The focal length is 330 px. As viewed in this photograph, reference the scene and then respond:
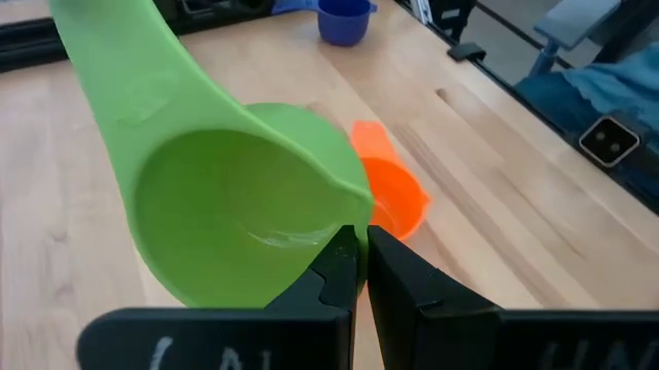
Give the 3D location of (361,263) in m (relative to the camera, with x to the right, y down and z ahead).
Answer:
(0.009, 0.022, 0.099)

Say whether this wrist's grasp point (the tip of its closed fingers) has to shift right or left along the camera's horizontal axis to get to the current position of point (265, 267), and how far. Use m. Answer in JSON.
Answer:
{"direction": "left", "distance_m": 0.036}

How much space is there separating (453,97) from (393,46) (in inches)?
4.93

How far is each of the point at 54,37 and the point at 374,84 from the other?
1.355 ft

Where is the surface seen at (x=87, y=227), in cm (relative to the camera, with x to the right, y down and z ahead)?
(-21.4, 3.5, 28.9)

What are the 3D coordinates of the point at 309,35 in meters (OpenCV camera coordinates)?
(-0.033, -0.224, 0.486)

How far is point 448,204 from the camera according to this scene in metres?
0.327

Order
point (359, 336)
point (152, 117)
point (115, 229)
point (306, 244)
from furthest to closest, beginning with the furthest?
point (115, 229)
point (359, 336)
point (306, 244)
point (152, 117)

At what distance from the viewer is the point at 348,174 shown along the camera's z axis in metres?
0.100

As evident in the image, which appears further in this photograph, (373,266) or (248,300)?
(248,300)

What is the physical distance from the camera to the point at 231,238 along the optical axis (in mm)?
133

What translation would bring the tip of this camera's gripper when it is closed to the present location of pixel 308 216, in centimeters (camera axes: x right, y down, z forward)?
(-2.0, -0.8, 2.3)

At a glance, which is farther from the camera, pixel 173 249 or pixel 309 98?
pixel 309 98

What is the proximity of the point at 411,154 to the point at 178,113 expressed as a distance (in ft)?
0.994

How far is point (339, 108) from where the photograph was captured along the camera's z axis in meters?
0.398

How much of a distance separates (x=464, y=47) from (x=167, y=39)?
492 millimetres

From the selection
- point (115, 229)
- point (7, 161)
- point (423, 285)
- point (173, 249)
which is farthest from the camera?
point (7, 161)

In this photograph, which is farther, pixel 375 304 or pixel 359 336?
pixel 359 336

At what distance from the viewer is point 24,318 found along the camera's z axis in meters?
0.244

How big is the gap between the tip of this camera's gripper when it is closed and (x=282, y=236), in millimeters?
41

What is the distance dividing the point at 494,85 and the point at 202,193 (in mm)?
440

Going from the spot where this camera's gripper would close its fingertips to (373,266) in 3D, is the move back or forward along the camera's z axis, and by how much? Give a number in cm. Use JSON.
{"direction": "back", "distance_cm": 1.8}

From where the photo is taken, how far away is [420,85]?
434mm

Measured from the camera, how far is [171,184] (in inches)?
4.31

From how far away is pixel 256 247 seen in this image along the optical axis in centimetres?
13.5

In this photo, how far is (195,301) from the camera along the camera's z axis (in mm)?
116

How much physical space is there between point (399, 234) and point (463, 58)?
0.329 metres
